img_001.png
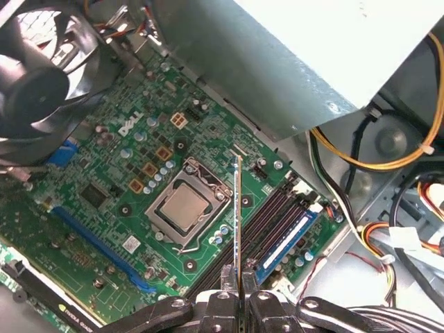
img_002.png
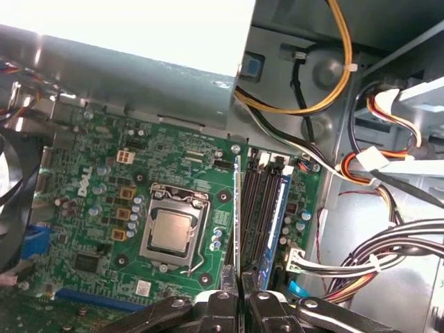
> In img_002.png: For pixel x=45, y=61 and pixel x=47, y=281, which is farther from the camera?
Pixel x=47, y=281
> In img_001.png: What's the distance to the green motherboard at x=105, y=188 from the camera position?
0.24 meters
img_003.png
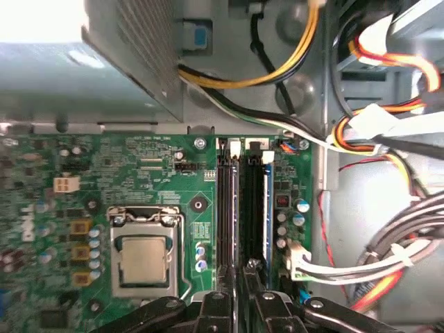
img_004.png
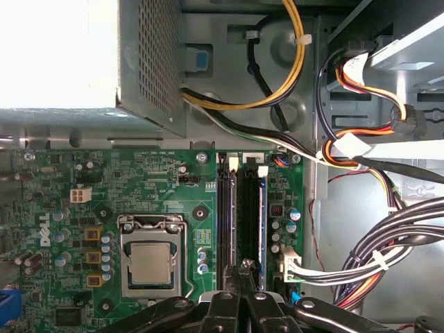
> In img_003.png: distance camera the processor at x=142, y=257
0.19 meters
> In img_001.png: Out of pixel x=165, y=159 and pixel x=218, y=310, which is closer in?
Pixel x=218, y=310
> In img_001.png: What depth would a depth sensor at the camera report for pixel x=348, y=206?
0.24 meters
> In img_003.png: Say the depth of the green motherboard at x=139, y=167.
0.19 meters
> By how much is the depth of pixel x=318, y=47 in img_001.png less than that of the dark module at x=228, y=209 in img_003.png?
0.09 meters
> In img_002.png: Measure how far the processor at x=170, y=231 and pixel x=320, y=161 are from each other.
0.14 meters
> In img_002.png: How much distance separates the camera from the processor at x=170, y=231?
0.24 meters
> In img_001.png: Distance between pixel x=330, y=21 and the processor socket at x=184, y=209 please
0.18 meters
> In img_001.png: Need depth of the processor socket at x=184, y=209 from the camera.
0.24 meters
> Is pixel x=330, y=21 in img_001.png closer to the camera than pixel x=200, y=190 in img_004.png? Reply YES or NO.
YES
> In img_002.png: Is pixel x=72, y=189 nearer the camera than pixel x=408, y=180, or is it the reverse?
Pixel x=408, y=180
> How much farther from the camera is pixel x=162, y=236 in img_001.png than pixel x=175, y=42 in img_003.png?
0.08 meters
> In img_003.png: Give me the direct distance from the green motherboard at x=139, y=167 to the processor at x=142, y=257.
0.06 meters
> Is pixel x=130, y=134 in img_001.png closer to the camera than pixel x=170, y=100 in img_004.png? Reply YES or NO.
NO
